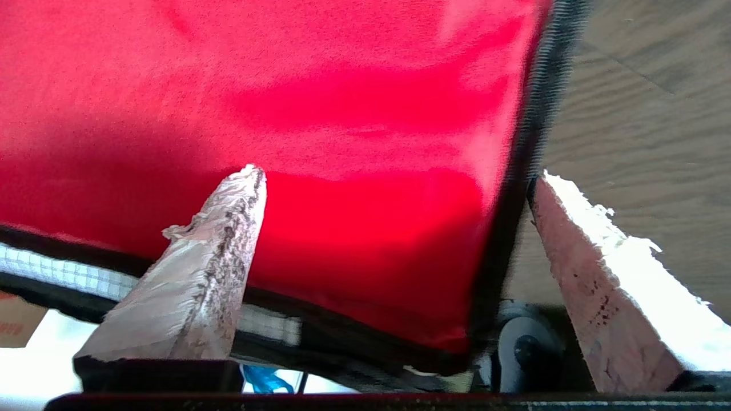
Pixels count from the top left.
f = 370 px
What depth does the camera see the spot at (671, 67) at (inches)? 6.7 in
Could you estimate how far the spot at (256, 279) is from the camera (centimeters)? 15.3 cm
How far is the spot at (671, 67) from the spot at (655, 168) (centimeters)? 8.0 cm
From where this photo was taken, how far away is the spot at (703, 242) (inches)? 11.2 in
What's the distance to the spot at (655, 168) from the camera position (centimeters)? 22.8 cm
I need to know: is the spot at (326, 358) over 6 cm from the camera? yes
